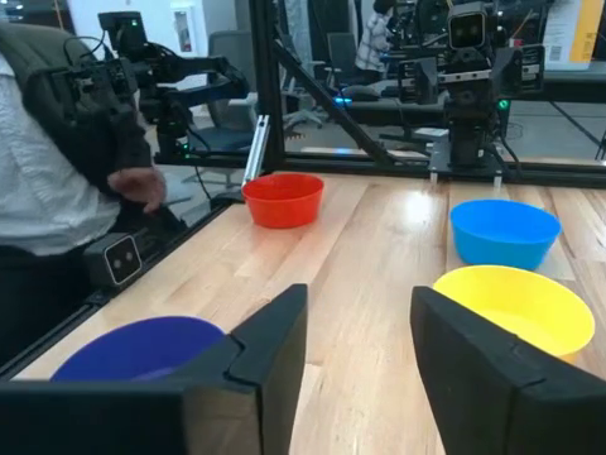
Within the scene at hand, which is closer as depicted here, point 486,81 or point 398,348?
point 398,348

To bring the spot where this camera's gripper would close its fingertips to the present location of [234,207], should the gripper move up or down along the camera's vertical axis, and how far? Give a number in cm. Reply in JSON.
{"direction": "up", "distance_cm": 5.0}

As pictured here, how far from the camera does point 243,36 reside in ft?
7.952

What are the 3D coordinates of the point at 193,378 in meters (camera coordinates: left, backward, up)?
(0.016, -0.059, -0.022)

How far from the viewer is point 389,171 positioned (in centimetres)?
74.8

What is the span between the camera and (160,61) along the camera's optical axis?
0.802 metres

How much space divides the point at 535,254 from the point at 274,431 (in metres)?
0.423

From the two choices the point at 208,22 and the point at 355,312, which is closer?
the point at 355,312

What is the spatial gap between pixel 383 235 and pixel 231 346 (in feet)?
1.582

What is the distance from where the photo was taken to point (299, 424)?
0.286m

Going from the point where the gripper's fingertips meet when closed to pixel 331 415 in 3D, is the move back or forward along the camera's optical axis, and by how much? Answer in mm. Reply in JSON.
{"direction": "forward", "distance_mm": 182}

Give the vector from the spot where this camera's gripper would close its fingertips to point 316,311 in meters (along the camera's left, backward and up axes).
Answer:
(0.004, -0.292, -0.063)

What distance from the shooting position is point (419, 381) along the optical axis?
0.312 m

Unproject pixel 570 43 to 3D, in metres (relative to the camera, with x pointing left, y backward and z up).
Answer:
(-0.616, -0.901, 0.424)

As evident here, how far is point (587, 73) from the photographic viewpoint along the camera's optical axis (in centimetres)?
89.5

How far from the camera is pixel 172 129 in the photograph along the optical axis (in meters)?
0.874

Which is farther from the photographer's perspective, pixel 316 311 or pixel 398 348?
pixel 316 311

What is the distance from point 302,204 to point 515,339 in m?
0.493

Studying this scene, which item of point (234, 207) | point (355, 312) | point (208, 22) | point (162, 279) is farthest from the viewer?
point (208, 22)

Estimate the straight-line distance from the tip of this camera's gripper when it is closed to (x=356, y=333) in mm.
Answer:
272

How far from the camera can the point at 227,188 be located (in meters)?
0.717

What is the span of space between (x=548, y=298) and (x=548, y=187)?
40.1 centimetres

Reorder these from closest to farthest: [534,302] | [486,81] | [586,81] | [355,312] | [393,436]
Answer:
1. [393,436]
2. [534,302]
3. [355,312]
4. [486,81]
5. [586,81]

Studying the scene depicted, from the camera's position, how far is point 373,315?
0.388 metres

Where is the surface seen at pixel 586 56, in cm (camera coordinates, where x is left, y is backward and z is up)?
(-66.9, -91.8, 40.4)

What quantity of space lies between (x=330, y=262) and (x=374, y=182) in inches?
11.14
